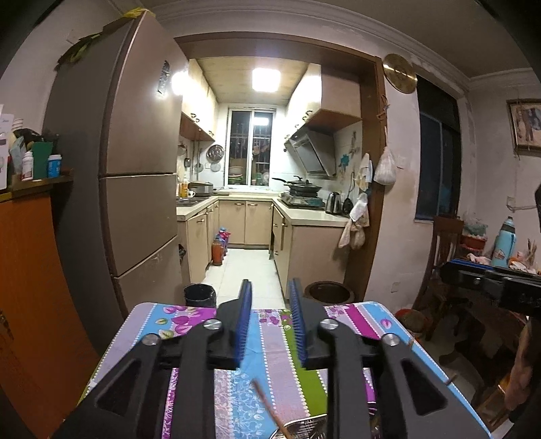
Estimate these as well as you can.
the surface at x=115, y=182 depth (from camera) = 1.8 ft.
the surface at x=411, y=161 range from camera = 4.0 ft.
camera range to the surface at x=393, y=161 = 3.8 ft.
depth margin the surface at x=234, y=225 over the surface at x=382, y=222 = 5.7 ft.
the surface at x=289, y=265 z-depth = 5.4 ft.
